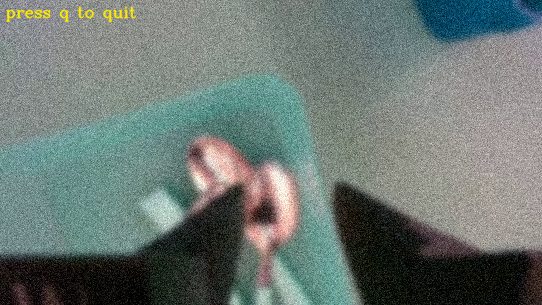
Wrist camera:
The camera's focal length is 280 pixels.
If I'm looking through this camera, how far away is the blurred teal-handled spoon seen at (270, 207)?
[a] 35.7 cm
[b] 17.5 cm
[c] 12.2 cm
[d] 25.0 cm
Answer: [b]
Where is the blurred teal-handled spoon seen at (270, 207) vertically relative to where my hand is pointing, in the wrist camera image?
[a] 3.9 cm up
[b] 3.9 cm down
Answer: [b]
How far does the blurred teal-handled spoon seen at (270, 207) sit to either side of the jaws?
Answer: 1.0 cm to the left
